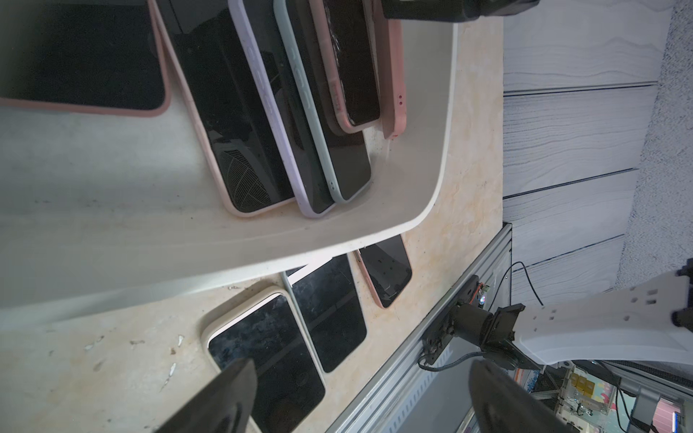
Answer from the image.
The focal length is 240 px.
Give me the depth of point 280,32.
16.7 cm.
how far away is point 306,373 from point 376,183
20.0 cm.
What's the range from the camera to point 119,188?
14.5 cm.
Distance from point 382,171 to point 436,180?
6.1 cm.
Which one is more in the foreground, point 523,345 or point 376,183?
Point 376,183.
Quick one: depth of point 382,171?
26.1 cm.
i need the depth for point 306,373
25.3 cm.
